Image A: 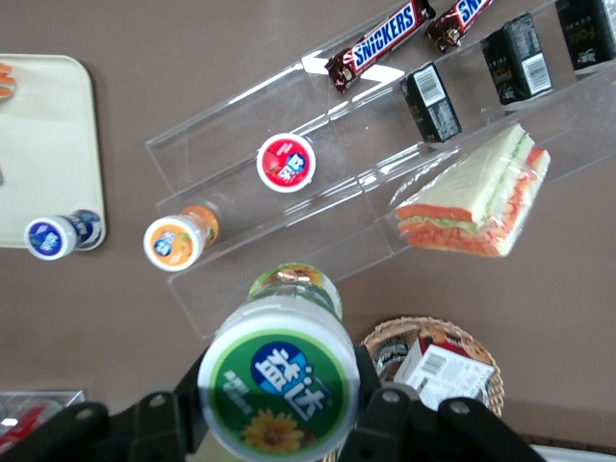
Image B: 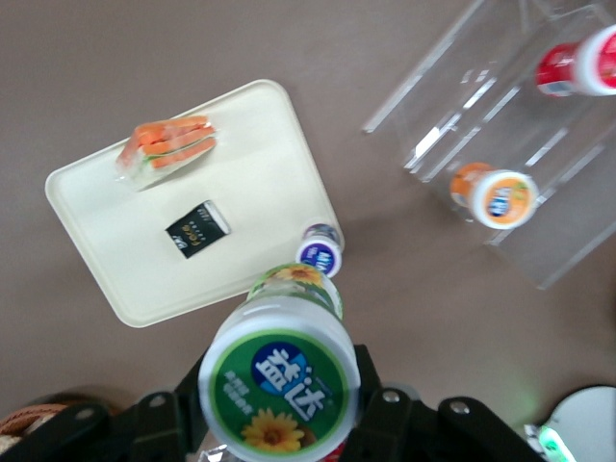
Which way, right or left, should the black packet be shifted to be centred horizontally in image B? right
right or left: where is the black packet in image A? right
